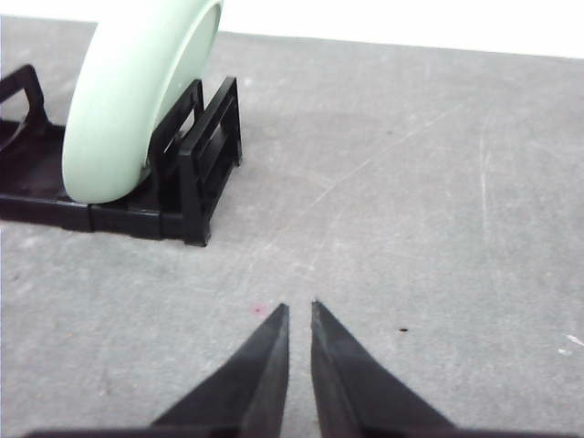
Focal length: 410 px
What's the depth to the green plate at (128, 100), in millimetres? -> 205 millimeters
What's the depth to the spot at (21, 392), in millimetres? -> 210 millimeters
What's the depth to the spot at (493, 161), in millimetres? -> 400 millimeters
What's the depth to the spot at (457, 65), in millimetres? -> 589 millimeters
